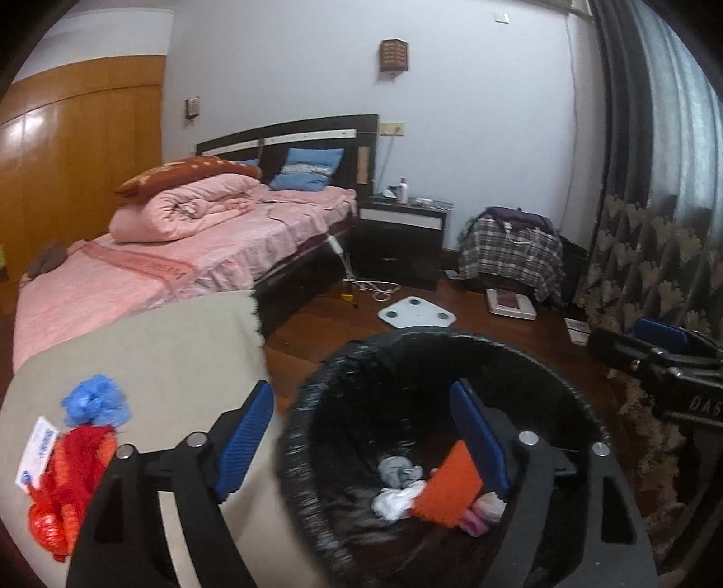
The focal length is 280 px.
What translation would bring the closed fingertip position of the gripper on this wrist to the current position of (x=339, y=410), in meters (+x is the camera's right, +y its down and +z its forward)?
(-0.022, 0.067, 0.132)

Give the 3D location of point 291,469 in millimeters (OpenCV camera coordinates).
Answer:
(-51, 117, 173)

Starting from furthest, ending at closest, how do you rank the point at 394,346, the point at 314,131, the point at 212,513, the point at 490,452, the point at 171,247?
the point at 314,131 > the point at 171,247 > the point at 394,346 > the point at 490,452 > the point at 212,513

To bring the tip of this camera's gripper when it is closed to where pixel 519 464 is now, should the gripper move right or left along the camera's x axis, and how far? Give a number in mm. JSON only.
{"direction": "right", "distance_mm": 49}

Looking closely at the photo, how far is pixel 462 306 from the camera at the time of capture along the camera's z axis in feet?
4.602

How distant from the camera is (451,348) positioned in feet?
1.118

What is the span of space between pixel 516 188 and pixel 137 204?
200.2 centimetres

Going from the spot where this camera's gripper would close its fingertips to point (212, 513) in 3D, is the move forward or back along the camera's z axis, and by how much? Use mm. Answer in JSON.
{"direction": "back", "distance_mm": 83}

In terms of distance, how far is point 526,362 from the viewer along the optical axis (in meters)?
0.306

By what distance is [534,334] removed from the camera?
1.173 meters

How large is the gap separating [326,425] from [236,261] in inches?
33.31

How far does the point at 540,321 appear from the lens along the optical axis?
1271 mm

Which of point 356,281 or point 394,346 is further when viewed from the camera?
point 356,281

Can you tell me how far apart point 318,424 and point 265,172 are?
7.116ft

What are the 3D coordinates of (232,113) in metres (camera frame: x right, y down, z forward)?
(-1.148, -1.733, 1.821)

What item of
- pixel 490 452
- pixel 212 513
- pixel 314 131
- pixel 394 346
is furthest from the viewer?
pixel 314 131

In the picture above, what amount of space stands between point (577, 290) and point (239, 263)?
173.1cm

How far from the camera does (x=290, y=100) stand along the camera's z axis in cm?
161.7

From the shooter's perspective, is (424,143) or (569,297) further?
(424,143)

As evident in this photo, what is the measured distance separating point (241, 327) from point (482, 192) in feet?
5.275

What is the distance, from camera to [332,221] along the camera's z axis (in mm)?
1485

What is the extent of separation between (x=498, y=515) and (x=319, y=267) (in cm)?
133.1

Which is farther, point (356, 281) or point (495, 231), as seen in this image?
point (356, 281)

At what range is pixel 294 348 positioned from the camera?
1.115 meters

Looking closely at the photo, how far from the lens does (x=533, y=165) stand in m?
1.276

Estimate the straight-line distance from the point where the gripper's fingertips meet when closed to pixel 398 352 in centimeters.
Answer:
19.5

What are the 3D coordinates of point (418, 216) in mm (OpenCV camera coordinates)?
(293, -475, 1362)
